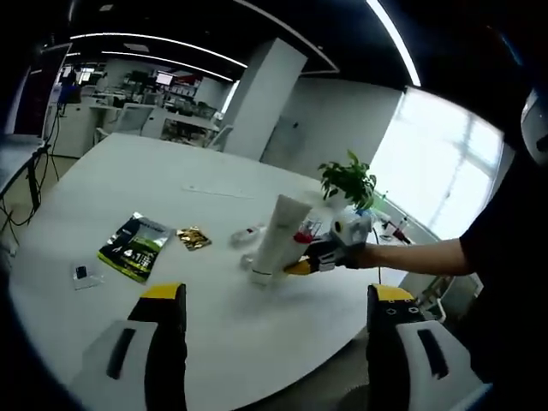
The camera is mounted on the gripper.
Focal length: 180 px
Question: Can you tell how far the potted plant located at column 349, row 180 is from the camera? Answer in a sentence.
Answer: It's about 96.6 centimetres away.

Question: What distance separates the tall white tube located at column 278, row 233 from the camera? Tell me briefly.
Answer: Approximately 29.4 centimetres.

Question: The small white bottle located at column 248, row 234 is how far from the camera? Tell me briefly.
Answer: Roughly 43.4 centimetres from the viewpoint.

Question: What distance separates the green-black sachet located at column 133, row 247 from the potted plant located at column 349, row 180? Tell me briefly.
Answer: Approximately 101.1 centimetres.

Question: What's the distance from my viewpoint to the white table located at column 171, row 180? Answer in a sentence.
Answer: I'd say 54.8 centimetres.

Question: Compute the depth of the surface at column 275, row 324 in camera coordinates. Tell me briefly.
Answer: About 26.9 centimetres.

